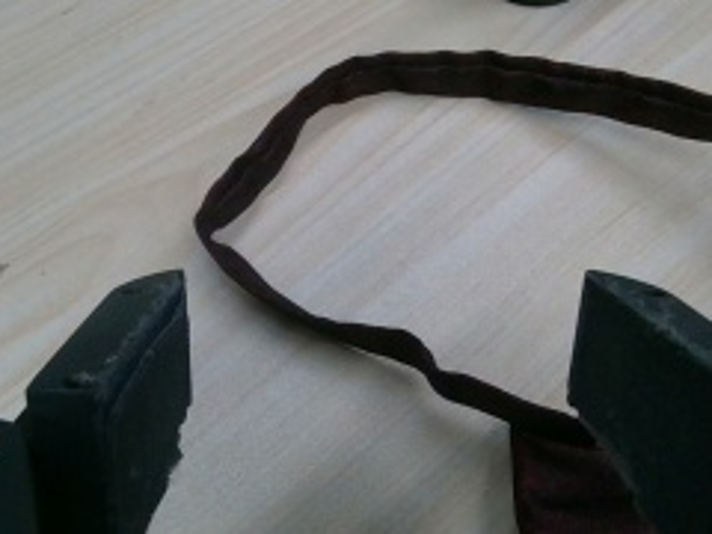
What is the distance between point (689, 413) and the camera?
0.250 feet

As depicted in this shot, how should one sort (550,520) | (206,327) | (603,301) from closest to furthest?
(603,301), (550,520), (206,327)

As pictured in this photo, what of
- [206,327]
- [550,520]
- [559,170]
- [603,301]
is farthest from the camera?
[559,170]

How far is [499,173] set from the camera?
17.7 cm

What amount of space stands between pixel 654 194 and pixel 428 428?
0.09 m

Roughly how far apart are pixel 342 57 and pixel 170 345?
13.9 centimetres

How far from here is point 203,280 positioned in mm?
162

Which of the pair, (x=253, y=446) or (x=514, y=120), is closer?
(x=253, y=446)

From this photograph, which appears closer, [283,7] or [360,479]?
[360,479]

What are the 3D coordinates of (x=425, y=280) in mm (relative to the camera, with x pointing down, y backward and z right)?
(3, -161, 17)

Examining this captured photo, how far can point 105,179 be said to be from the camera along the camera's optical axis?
0.591 ft

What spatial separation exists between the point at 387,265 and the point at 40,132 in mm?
114

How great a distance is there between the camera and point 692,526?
75 millimetres

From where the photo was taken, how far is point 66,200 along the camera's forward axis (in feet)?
0.58

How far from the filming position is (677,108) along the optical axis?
17.7 centimetres

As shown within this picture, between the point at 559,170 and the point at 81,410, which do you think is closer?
the point at 81,410

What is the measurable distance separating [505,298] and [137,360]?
4.07 inches

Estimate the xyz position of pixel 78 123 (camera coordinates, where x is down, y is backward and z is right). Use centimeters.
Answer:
(-4.4, -19.1, -8.4)

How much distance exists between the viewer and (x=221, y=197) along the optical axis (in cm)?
17.0

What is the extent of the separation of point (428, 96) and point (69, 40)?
0.12 metres

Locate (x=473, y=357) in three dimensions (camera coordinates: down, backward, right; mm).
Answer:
(21, -151, 27)

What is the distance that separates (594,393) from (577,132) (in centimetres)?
10.9

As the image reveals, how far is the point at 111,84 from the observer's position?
0.653 feet
